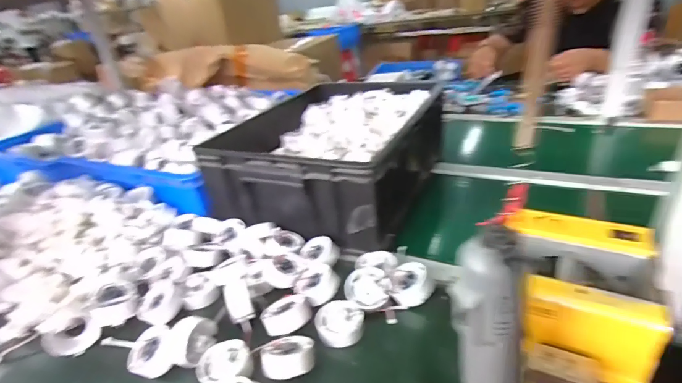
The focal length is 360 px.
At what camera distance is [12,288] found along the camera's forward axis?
0.593m

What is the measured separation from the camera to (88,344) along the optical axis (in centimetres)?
49.5

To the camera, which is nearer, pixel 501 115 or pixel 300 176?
pixel 300 176

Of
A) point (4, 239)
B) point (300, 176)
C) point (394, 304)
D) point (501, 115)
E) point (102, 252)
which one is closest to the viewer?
point (394, 304)

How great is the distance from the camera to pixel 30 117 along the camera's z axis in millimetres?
1201

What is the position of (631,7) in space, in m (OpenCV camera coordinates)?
(0.644, -0.408, 0.805)

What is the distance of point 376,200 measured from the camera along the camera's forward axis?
1.699 ft

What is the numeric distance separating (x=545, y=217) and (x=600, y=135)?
0.707 meters

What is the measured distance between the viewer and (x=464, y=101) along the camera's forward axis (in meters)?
1.140

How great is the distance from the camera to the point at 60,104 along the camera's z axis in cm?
116.5

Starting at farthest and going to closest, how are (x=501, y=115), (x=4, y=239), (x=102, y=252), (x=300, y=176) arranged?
(x=501, y=115)
(x=4, y=239)
(x=102, y=252)
(x=300, y=176)

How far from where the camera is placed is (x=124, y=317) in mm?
513

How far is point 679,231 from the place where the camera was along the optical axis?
344 mm

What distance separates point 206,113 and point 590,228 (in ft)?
2.490

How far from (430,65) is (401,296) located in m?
1.987

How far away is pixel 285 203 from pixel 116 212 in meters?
0.315

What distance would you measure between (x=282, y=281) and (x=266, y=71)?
38.76 inches

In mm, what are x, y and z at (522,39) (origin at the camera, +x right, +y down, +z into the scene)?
(742, -624, 1488)

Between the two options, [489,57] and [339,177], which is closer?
[339,177]

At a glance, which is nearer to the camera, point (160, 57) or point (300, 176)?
point (300, 176)

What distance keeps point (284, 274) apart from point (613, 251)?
39.7 centimetres

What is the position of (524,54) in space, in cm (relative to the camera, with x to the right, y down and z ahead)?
(65.6, -49.0, 130.2)

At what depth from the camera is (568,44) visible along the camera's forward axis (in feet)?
4.649
